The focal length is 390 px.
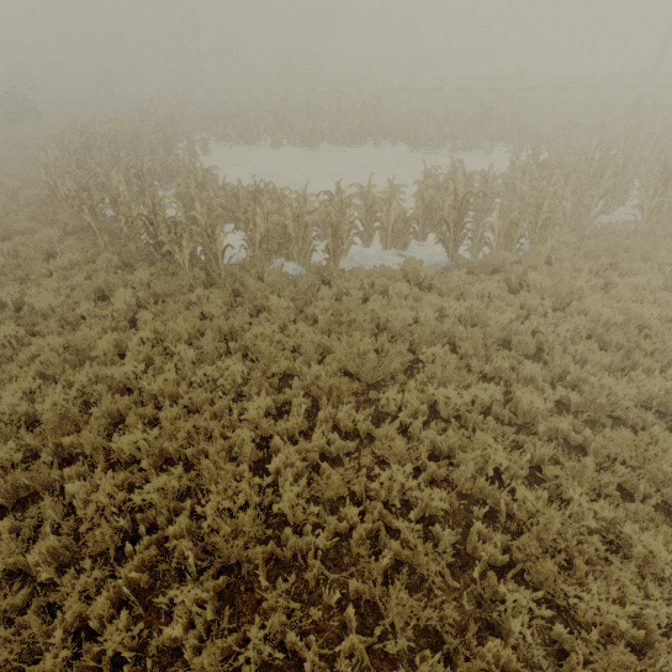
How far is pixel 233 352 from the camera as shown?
7.29m

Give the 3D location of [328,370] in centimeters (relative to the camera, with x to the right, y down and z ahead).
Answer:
(-14, 58, 678)

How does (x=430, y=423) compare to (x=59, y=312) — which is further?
(x=59, y=312)

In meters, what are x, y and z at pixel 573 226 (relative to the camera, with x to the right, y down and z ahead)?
(6.43, -3.00, 10.99)

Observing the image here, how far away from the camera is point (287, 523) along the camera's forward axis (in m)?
5.04

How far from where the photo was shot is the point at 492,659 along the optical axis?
3909mm

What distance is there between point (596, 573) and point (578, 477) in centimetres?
95

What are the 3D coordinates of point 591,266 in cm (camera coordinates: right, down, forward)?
(582, -160, 932)

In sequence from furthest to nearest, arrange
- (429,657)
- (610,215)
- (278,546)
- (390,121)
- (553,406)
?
(390,121)
(610,215)
(553,406)
(278,546)
(429,657)

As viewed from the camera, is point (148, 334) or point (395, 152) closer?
point (148, 334)

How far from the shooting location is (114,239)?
10890 millimetres

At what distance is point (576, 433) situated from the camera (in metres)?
6.11

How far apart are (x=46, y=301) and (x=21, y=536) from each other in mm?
5416

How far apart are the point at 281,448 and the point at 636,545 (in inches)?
160

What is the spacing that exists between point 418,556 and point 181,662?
103 inches

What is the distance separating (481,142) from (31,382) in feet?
65.4

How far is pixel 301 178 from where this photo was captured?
60.1 feet

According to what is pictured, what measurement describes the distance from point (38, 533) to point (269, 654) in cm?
332

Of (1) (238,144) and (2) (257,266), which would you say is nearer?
(2) (257,266)

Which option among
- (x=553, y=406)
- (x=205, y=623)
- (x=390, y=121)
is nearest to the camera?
(x=205, y=623)

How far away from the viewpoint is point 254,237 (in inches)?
372

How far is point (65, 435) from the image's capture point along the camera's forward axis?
18.7 ft
